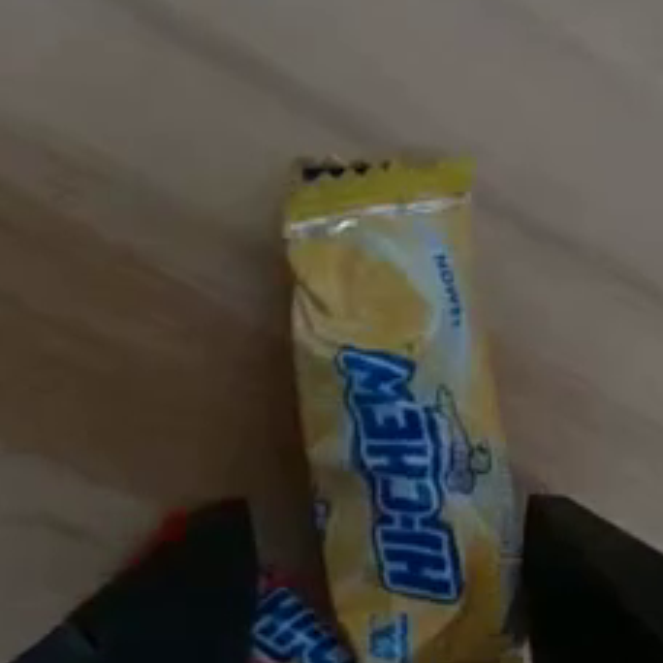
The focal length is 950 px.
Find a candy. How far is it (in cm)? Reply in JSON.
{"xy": [399, 411], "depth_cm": 9.8}
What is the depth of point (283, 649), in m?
0.102
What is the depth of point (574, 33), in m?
0.105
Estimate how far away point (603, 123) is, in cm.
10.7
